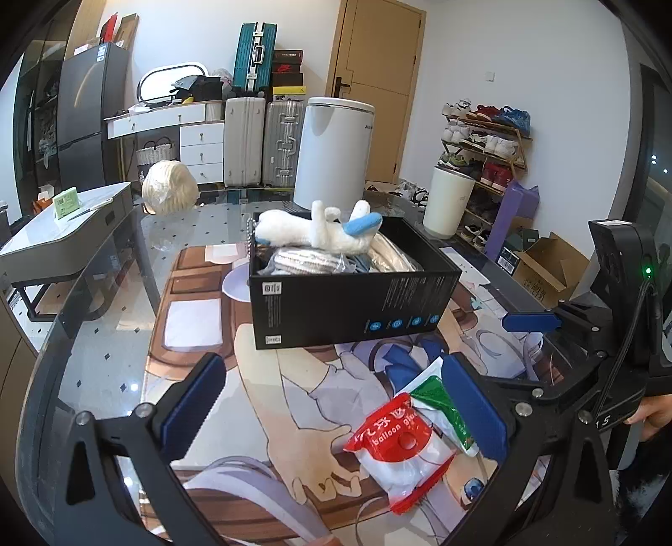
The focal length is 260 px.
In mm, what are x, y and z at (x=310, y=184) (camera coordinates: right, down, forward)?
(-48, -183, 475)

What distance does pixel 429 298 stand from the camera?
218 millimetres

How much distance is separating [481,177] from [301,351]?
68.23 inches

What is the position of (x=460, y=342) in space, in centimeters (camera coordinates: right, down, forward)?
(13.0, 6.6, 24.0)

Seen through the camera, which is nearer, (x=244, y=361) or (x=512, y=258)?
(x=244, y=361)

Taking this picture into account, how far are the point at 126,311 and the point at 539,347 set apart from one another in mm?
485

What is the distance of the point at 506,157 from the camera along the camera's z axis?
117.3cm

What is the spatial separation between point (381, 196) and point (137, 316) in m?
0.620

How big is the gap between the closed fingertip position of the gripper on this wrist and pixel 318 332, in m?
0.077

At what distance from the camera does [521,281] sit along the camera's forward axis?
115.9cm

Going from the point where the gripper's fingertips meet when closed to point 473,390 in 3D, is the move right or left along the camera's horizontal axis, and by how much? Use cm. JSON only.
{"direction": "right", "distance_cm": 5.1}

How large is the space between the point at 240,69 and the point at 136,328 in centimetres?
195.6

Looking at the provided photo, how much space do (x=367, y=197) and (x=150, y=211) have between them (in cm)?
50.8

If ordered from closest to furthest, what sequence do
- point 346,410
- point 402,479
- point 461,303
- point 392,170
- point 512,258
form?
1. point 402,479
2. point 346,410
3. point 461,303
4. point 512,258
5. point 392,170

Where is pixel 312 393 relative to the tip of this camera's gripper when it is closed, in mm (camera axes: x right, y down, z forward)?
(-16, 50, 47)

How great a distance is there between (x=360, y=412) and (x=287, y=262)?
120 mm

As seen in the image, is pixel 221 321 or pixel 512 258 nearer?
pixel 221 321

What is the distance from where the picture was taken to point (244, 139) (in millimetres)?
1609

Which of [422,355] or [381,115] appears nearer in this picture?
[422,355]

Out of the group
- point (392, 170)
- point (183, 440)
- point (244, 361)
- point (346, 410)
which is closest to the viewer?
point (183, 440)

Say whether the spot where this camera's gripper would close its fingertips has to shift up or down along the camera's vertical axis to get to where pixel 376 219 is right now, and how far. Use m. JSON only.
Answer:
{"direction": "up", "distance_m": 0.081}

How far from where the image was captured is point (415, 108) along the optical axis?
2.167 m

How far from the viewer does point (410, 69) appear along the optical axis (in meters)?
1.930

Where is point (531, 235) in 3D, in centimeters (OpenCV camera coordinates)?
(115.7, -25.6, 117.7)

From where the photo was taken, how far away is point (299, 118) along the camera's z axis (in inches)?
63.77

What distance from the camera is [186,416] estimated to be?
6.8 cm

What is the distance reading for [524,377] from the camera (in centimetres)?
20.3
